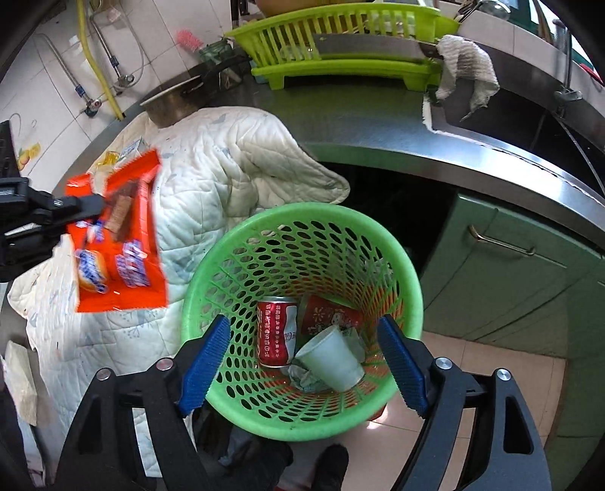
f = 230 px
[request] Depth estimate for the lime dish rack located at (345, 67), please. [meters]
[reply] 0.314
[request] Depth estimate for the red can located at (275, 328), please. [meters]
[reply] 0.343
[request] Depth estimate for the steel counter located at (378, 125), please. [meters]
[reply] 0.264
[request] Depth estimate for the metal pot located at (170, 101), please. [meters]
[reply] 0.407
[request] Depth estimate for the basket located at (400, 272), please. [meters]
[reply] 0.227
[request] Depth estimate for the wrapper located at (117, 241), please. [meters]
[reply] 0.107
